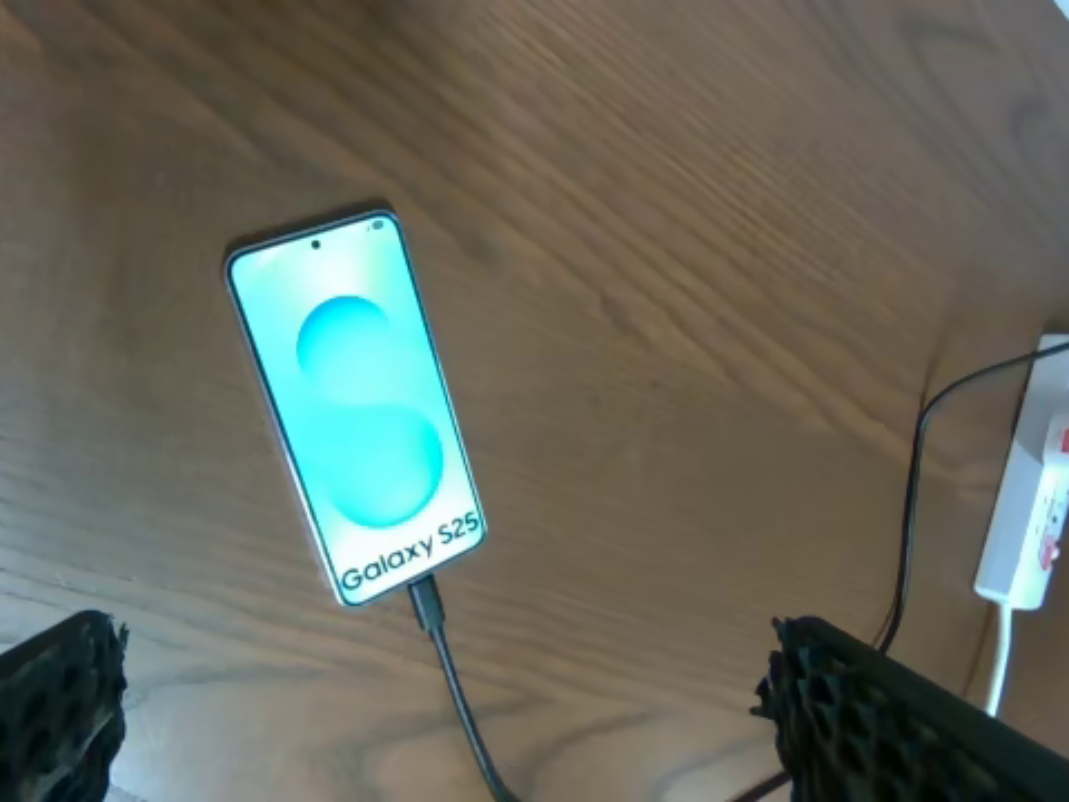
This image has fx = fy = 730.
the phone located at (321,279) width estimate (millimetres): 68
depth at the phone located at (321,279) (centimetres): 27
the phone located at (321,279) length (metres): 0.14
